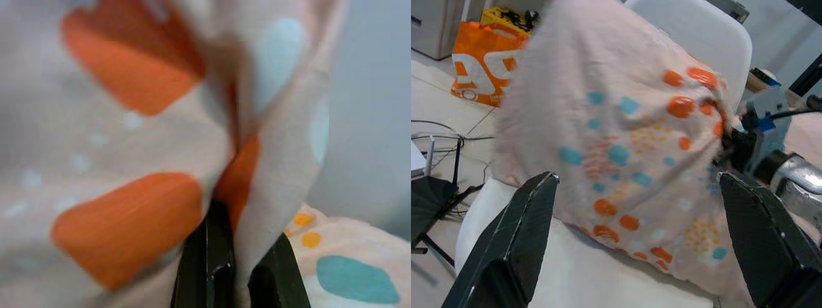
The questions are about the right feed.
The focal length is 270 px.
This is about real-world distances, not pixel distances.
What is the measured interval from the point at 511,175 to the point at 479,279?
0.424 meters

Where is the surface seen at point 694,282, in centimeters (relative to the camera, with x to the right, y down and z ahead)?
(13.3, 22.1, 46.3)

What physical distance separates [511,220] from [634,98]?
12.95 inches

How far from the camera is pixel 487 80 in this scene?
3.748 feet

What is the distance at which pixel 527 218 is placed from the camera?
0.260 ft

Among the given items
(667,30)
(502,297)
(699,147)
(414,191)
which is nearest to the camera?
(502,297)

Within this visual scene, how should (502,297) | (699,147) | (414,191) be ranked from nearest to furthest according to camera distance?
(502,297) < (699,147) < (414,191)

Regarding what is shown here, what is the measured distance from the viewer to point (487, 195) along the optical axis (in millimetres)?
438

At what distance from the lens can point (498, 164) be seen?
1.517 feet

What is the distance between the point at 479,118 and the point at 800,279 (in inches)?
48.75

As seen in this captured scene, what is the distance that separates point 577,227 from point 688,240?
18.3 centimetres

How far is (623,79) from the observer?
393 millimetres

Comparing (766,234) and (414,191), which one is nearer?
(766,234)

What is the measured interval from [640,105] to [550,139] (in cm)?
14.5

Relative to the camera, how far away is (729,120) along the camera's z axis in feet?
1.353

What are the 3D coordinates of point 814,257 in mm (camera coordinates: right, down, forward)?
(48, 25, 65)

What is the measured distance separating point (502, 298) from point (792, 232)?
0.079 metres

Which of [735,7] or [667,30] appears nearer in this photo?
[667,30]

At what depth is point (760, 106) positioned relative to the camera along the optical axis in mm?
341

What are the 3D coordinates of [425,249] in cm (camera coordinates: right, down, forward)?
(-50.7, 25.4, 72.2)

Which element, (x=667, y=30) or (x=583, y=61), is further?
(x=667, y=30)

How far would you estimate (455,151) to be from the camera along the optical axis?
95.8cm

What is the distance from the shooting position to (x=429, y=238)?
2.475 ft
